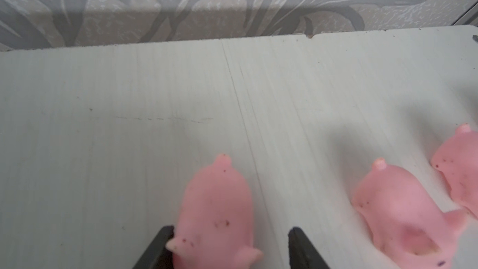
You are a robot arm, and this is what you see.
- What's the camera depth reading for the pink pig near x=213, y=236? Say it as you would aloud.
- three inches
- In the image seen by the wrist camera, must the arm shift upward or downward to aim at the pink pig near x=213, y=236?
- up
